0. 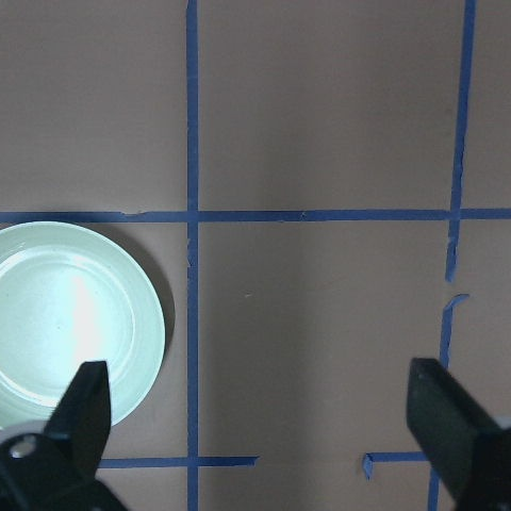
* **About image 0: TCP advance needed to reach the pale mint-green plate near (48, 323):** 28.2cm
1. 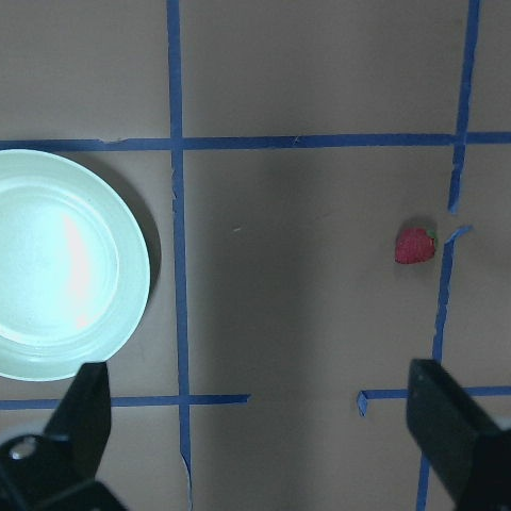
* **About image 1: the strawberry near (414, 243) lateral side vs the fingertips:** Right
